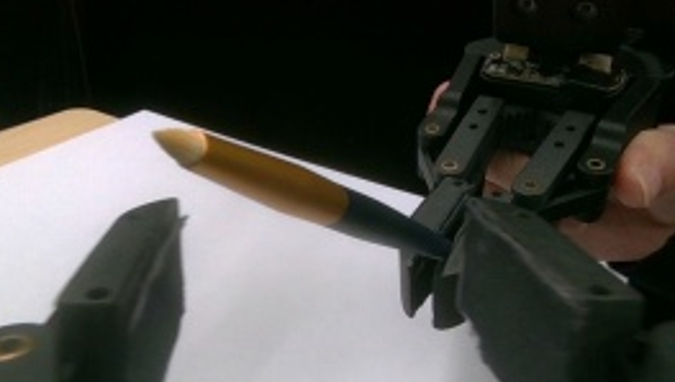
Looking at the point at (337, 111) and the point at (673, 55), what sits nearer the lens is the point at (673, 55).
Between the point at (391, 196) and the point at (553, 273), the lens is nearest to the point at (553, 273).
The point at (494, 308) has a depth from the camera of 9.2 centimetres.
